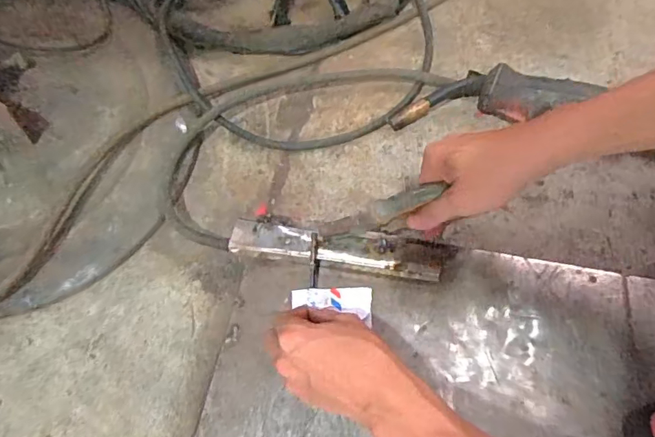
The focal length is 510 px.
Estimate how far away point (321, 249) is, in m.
0.487
